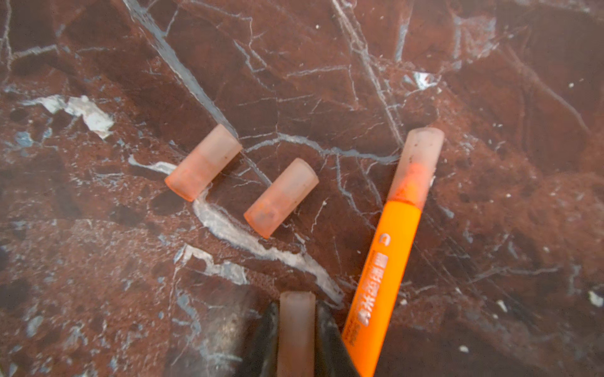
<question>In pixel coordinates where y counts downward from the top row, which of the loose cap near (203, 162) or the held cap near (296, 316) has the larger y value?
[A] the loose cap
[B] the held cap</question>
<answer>[B]</answer>
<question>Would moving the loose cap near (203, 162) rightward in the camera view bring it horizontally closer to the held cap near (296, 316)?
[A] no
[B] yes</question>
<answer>[B]</answer>
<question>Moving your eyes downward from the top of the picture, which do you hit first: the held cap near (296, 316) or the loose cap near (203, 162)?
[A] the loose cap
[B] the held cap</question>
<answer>[A]</answer>
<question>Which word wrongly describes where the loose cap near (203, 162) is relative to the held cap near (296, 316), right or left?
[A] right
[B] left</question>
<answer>[A]</answer>
